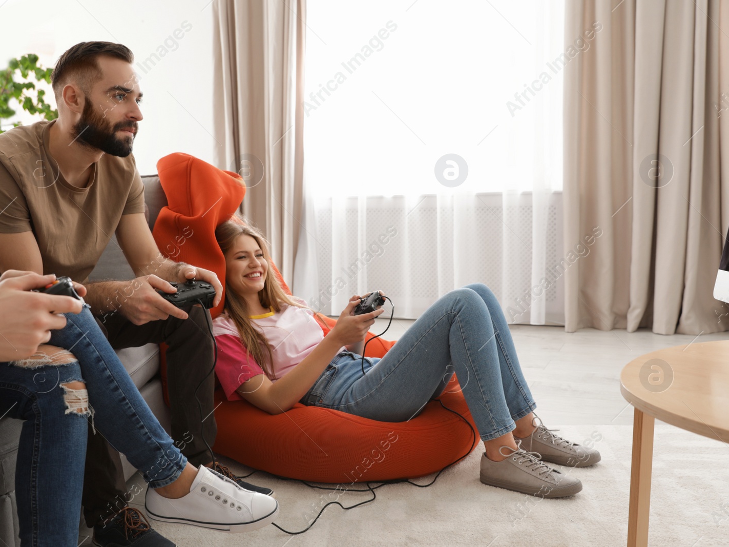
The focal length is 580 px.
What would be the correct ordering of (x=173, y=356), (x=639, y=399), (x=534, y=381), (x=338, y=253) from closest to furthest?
(x=639, y=399) < (x=173, y=356) < (x=534, y=381) < (x=338, y=253)

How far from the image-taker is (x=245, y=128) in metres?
3.41

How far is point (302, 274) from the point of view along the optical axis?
11.4 ft

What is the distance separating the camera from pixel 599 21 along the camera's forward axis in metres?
2.85

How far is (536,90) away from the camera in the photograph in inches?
119

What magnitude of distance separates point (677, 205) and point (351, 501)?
7.39 feet

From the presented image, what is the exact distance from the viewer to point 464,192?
315cm

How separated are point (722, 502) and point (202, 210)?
149 cm

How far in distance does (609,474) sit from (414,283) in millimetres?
1985

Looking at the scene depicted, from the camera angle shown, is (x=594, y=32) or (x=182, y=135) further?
(x=182, y=135)

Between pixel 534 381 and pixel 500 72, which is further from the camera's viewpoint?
pixel 500 72

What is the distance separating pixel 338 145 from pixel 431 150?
55cm

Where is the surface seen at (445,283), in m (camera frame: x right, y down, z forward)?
(0.46, 0.06, 3.27)

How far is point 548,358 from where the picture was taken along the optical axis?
2561mm

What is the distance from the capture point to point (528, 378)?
90.6 inches

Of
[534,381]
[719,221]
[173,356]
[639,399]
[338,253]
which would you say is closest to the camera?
[639,399]

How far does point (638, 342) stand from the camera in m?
2.76

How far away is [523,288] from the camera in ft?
10.4

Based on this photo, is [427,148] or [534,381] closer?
[534,381]

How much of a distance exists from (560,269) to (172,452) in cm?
251

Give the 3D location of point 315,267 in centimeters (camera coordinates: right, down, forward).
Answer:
(-30, -4, 345)

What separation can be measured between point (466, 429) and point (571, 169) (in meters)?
1.89

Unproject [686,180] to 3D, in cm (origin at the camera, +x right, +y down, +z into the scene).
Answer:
(153, -44, 278)
